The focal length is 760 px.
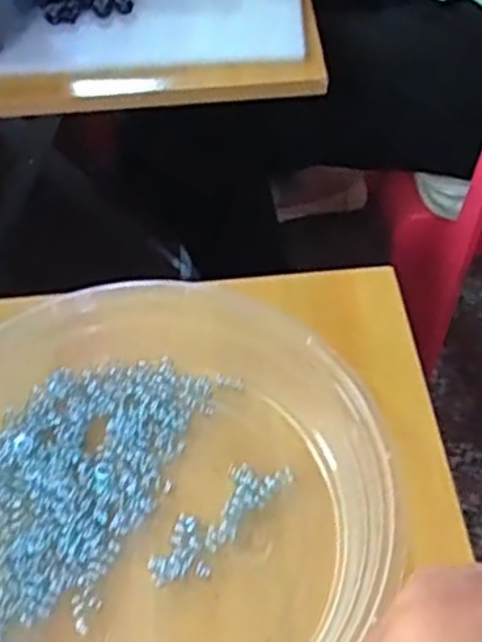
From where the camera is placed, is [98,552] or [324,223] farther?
[324,223]

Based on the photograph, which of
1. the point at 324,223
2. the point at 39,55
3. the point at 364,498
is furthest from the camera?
the point at 324,223

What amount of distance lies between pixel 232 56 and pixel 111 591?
44.6 cm

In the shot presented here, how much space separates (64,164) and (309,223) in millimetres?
313

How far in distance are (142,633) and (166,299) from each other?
14.5 cm

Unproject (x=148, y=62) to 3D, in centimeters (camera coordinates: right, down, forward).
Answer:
(-7.6, -21.1, 61.5)

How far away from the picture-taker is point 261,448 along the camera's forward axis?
13.68 inches

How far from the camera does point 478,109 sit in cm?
63.7

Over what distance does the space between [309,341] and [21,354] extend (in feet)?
0.445

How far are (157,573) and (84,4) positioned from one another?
503 mm

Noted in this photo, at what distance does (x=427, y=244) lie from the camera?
0.744 metres

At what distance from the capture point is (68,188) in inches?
35.27

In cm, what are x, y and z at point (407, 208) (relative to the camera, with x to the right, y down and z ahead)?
(16.5, -11.2, 76.6)

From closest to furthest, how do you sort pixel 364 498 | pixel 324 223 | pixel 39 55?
pixel 364 498 < pixel 39 55 < pixel 324 223

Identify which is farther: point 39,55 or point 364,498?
point 39,55

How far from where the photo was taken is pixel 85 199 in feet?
3.015

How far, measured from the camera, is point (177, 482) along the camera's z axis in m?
0.335

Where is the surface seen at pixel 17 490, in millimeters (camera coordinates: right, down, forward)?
(-97, 73, 328)

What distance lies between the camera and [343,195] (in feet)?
3.732

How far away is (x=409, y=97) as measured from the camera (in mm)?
638

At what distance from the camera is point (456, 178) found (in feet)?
2.305

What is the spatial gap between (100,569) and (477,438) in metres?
0.730
